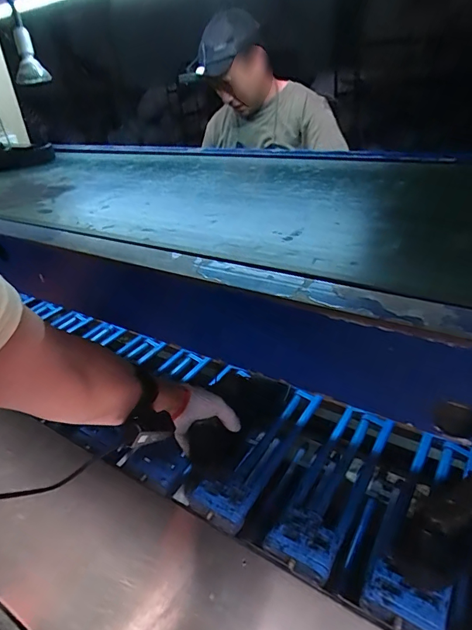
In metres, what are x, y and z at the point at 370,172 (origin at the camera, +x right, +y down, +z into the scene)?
(0.186, -0.197, 0.593)

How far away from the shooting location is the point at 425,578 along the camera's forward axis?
1.726ft

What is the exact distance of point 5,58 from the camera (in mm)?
1370

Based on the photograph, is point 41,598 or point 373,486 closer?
point 41,598

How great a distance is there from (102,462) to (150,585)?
0.731 feet

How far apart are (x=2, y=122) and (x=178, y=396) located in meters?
1.249

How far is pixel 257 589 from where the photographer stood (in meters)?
0.494

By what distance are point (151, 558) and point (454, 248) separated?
0.524m

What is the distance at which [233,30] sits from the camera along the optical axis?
110.1 cm

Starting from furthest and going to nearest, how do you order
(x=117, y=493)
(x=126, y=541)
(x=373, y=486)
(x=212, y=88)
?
(x=212, y=88) → (x=373, y=486) → (x=117, y=493) → (x=126, y=541)

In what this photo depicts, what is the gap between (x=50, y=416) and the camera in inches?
15.22

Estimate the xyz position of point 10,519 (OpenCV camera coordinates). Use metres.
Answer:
(-0.350, 0.317, 0.610)

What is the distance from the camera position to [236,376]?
2.532 feet

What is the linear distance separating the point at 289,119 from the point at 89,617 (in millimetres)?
1282

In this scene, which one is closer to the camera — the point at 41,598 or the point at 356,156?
the point at 41,598

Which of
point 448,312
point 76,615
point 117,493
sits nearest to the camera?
point 448,312

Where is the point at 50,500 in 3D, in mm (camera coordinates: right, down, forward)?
(-298, 297, 636)

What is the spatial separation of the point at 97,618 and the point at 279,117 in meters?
1.302

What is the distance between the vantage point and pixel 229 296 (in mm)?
319

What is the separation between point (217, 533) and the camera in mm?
562

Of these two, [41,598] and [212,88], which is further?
[212,88]

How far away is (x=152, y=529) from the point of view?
0.579m

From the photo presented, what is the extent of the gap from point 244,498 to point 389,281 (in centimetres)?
46.9
